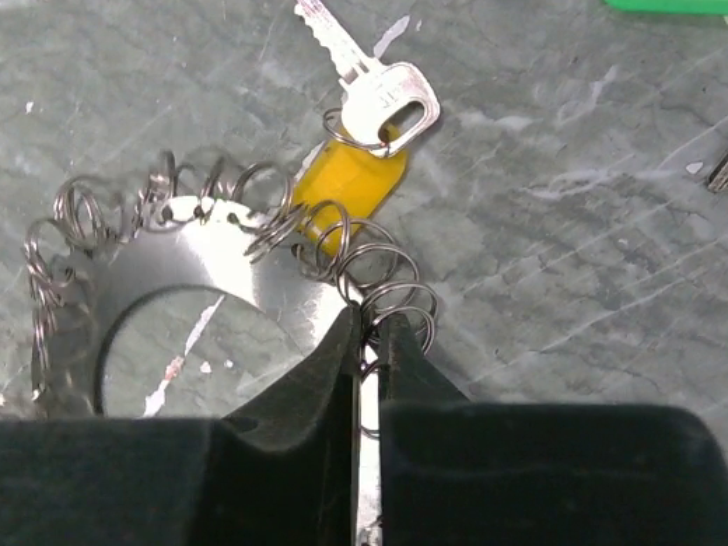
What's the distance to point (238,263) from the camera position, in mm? 171 millimetres
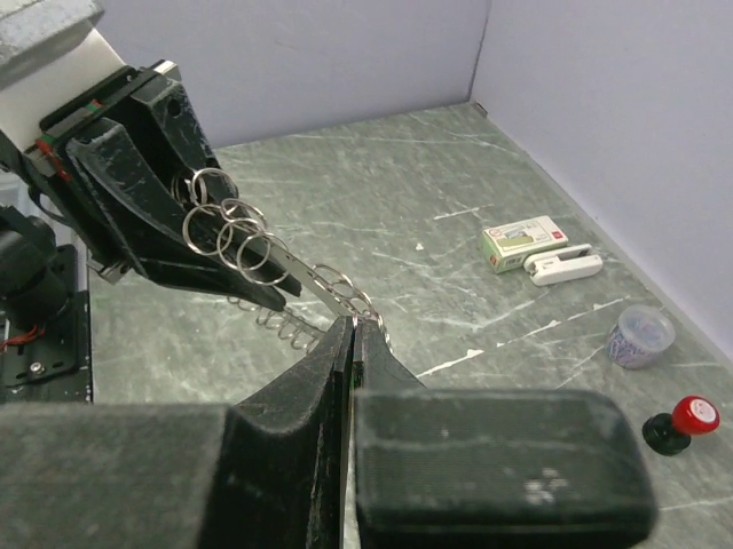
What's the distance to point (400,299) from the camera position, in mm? 590 millimetres
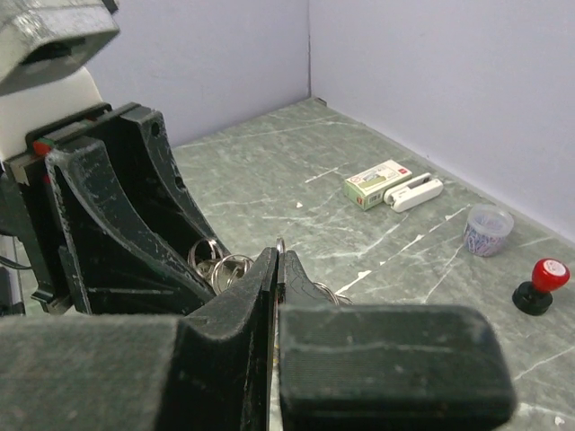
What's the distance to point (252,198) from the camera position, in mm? 645 millimetres
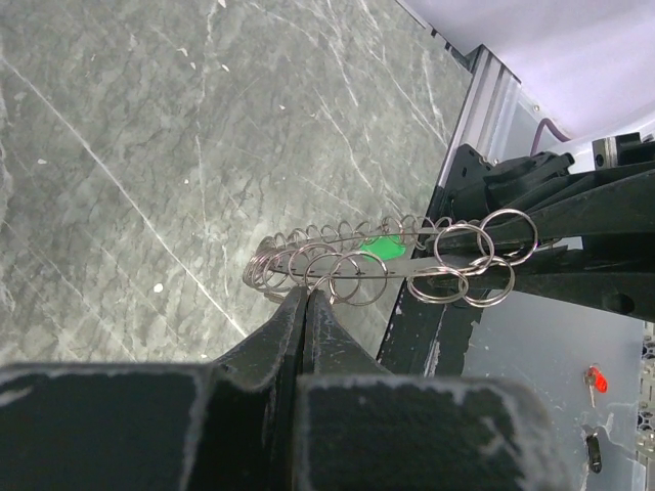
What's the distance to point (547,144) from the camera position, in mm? 649 millimetres
